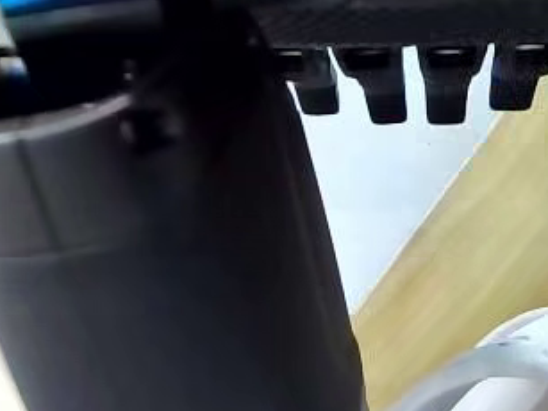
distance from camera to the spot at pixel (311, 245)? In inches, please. 2.6 in
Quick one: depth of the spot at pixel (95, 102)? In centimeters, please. 5.0 cm
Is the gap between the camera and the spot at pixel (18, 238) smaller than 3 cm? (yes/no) No
